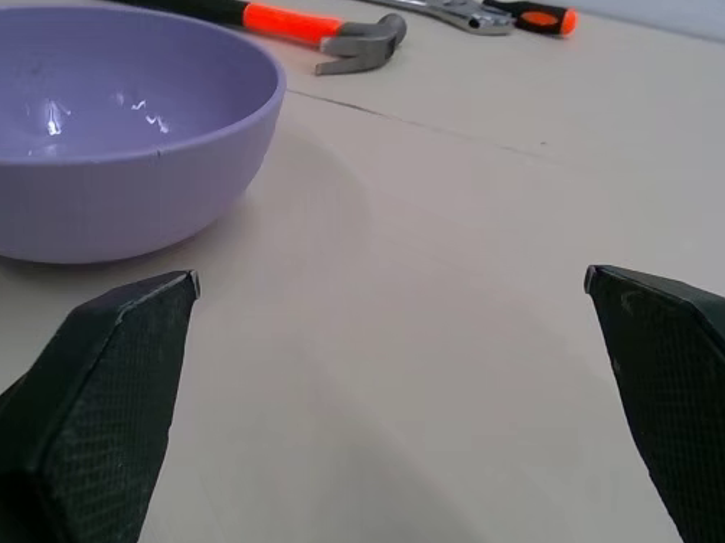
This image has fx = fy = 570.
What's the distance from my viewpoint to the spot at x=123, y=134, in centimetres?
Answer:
24.4 centimetres
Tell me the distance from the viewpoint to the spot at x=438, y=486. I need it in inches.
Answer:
5.5 inches
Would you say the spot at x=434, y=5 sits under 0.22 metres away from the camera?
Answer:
No
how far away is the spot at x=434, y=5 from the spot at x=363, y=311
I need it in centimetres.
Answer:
40.2 centimetres
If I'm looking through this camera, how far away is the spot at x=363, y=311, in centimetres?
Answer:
19.2 centimetres
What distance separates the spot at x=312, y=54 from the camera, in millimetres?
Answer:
388 millimetres
